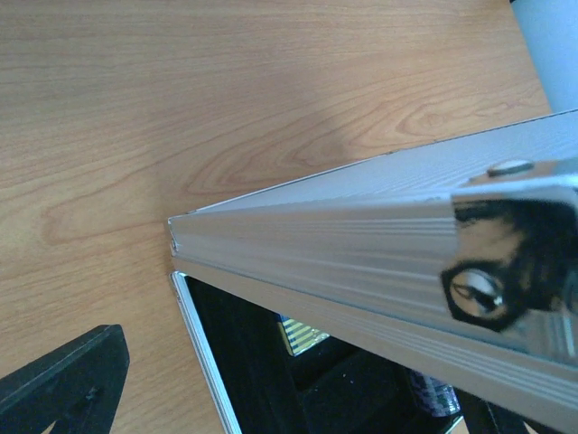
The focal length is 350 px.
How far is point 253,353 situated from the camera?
0.25 metres

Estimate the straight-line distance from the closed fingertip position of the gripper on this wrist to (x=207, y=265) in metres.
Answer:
0.08

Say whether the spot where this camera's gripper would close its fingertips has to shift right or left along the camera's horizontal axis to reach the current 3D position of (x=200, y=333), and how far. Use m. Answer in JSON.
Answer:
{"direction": "left", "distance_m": 0.055}

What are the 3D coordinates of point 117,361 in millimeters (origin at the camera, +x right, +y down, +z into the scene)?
(-43, 37, 90)

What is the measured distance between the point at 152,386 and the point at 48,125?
0.18 metres

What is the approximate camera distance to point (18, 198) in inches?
8.17

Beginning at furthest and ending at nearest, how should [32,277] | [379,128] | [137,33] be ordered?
[379,128]
[137,33]
[32,277]

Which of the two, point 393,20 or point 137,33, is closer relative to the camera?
point 137,33

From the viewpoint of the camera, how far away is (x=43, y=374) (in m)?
0.06

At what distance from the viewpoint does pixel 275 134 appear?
0.994 feet

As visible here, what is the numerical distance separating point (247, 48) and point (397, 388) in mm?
320

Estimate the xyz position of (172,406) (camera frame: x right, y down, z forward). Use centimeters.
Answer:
(-7.3, 12.0, 22.5)

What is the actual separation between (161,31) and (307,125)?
0.459 ft

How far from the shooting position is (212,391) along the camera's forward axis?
0.759 ft

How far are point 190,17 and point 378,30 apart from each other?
0.722 ft

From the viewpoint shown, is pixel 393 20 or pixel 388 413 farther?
pixel 393 20

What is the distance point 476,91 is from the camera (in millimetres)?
468

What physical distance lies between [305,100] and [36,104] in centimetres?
20.8

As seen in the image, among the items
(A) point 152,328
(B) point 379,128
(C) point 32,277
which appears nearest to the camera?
(C) point 32,277

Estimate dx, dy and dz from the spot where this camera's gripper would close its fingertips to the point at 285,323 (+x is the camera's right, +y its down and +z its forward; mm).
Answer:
(-1, 38, 152)

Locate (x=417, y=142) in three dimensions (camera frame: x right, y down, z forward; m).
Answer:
(0.147, -0.085, 0.391)

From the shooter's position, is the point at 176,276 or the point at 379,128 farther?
the point at 379,128

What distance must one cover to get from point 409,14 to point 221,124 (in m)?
0.31

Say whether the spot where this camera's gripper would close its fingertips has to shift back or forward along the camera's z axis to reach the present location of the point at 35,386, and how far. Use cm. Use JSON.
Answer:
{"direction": "back", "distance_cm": 3.4}

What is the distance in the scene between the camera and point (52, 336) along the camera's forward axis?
0.665ft

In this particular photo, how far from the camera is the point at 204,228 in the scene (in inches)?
6.01

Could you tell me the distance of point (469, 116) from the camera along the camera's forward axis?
449mm
